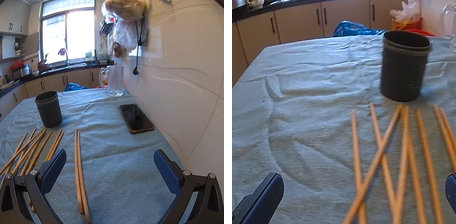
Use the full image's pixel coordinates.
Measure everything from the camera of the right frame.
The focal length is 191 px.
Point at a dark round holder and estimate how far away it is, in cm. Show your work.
Location: (404, 69)
Endpoints: (381, 65), (425, 68)
Size in the image = sqrt((425 - 381)^2 + (68 - 65)^2) = 44 px
Real size ≈ 6.9 cm
Distance = focal length * real size / size in the image = 191 * 6.9 / 44 = 30.0 cm
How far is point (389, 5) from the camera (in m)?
1.277
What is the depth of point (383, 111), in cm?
29.7
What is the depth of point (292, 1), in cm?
115.6
